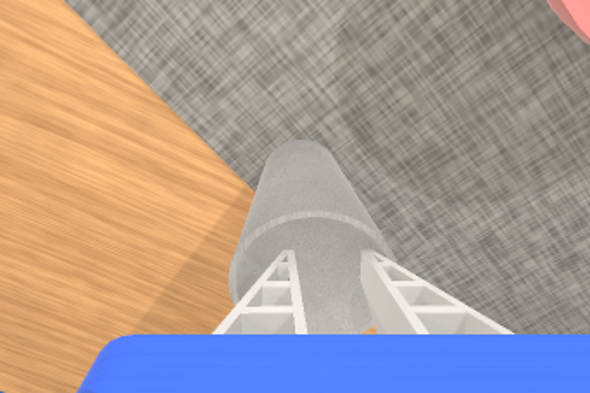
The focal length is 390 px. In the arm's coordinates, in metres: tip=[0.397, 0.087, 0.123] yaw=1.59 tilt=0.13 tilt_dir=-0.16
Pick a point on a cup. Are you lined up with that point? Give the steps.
Cup: at (311, 238)
Where the gripper would land: (310, 166)
Offset right in the image ≈ -0.001 m
Offset up in the image ≈ -0.033 m
Image right, in the arm's axes = (cos(yaw), sin(yaw)) = (cos(1.59), sin(1.59)) = (-0.019, 1.000)
Image up, in the arm's axes = (-sin(yaw), cos(yaw)) = (-1.000, -0.019)
Move = offset right · image right + offset up · image up = -0.001 · (-0.019, 1.000) + (-0.033) · (-1.000, -0.019) = (0.033, 0.000) m
Target = tip + move = (0.397, 0.087) + (0.033, 0.000) = (0.430, 0.087) m
Length of the move = √(0.033² + 0.000²) = 0.033 m
Lined up (within 0.02 m)? 0.033 ≥ 0.02, so no
